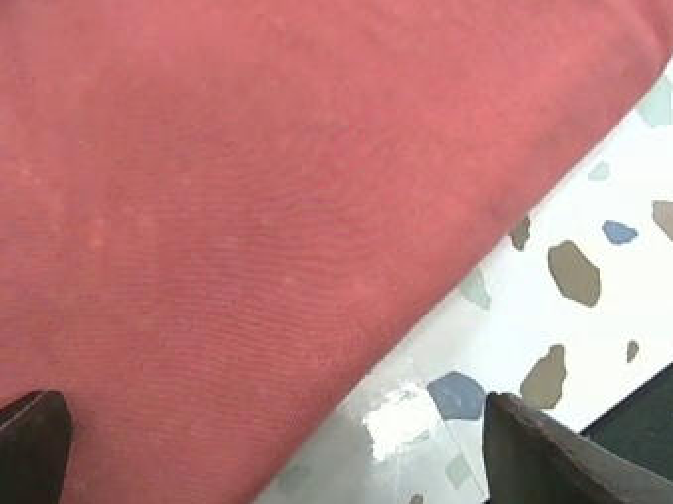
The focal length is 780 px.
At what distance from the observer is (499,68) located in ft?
0.658

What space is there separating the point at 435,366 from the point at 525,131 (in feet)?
0.213

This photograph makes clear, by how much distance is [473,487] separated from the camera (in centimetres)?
18.0

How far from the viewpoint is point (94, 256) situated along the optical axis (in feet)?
0.497

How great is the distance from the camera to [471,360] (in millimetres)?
188

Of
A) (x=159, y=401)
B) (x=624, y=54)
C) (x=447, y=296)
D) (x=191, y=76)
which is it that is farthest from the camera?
(x=624, y=54)

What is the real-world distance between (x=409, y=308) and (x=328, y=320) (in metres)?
0.021

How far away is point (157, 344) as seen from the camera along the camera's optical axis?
152 mm

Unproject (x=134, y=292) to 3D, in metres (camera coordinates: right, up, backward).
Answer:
(-0.040, -0.008, -0.153)

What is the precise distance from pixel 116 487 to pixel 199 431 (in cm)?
1.9

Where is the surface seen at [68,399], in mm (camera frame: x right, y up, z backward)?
(-51, -28, -144)

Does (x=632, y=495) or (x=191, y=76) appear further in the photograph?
(x=191, y=76)

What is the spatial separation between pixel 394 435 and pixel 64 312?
0.078 metres

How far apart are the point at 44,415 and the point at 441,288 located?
0.094 meters

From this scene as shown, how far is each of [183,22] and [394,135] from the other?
55 mm

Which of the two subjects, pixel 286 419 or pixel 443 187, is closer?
pixel 286 419

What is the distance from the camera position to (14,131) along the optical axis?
0.498 ft

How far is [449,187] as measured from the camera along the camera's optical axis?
18.9cm

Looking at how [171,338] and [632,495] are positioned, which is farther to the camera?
[171,338]

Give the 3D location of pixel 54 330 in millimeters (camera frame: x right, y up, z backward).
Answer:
(-54, -15, -145)

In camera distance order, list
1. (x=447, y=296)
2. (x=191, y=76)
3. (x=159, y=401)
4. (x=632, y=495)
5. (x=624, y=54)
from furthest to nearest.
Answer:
(x=624, y=54)
(x=447, y=296)
(x=191, y=76)
(x=159, y=401)
(x=632, y=495)

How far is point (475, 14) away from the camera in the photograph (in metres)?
0.203

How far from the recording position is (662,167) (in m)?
0.227
